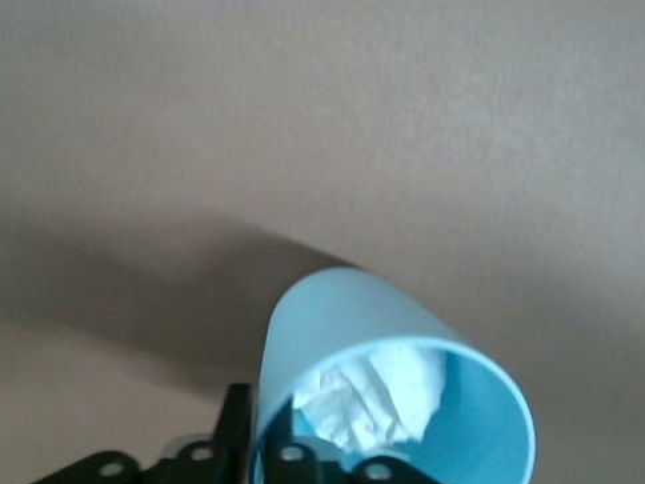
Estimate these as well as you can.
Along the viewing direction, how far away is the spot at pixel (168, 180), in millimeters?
Approximately 176 mm.
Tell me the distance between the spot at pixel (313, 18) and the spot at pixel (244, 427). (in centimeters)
Approximately 12.8 cm.
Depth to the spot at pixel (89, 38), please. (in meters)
Approximately 0.156 m.
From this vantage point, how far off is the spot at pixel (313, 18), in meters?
Approximately 0.167 m.
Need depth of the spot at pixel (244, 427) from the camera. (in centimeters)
Approximately 14.2 cm.
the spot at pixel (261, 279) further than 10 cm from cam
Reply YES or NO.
YES.
